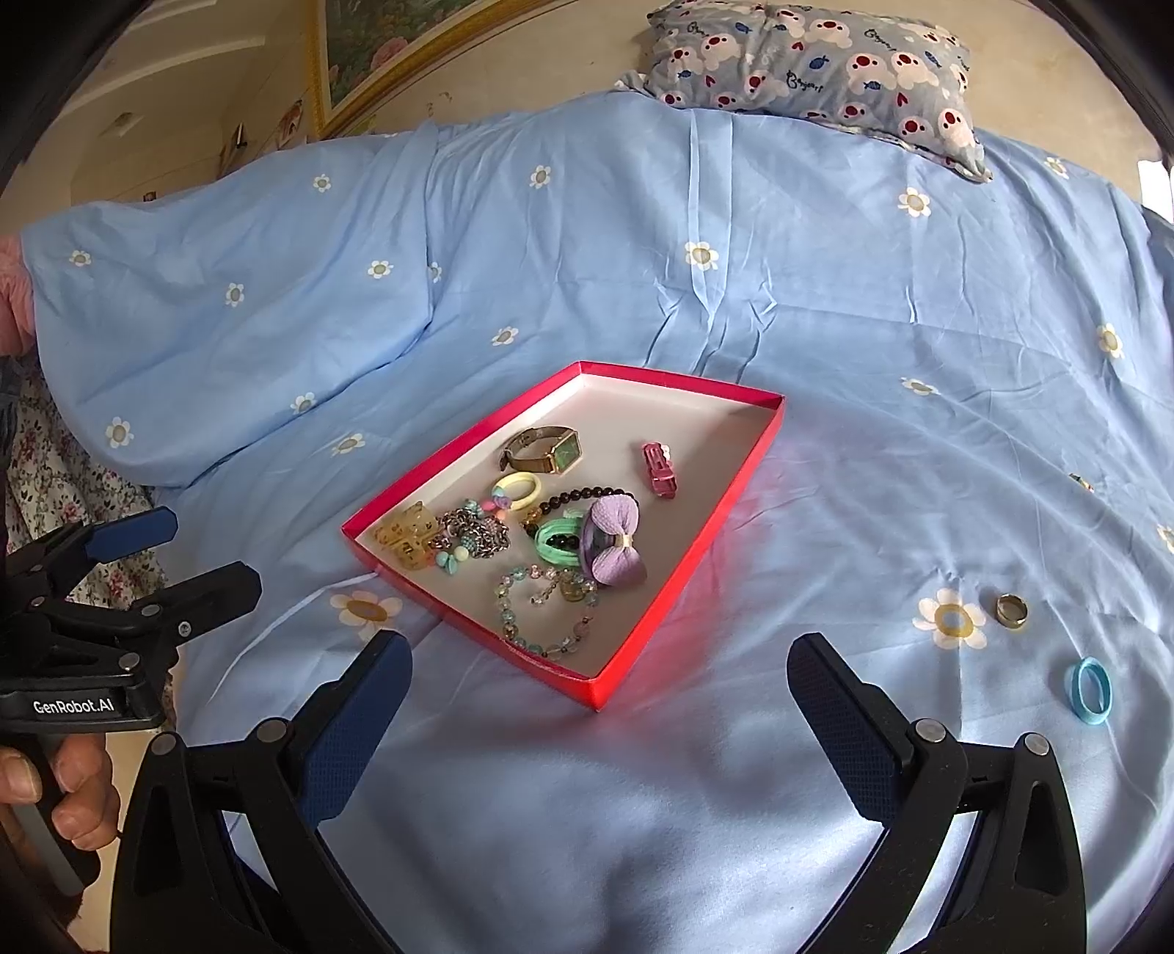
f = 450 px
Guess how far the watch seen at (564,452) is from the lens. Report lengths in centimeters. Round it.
approximately 34 centimeters
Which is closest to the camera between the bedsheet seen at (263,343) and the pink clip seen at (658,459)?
the pink clip
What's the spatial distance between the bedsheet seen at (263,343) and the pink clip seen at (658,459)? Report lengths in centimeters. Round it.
approximately 70 centimeters
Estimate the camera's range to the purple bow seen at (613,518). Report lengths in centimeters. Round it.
approximately 24 centimeters
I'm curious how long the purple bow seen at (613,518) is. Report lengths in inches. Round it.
approximately 2 inches
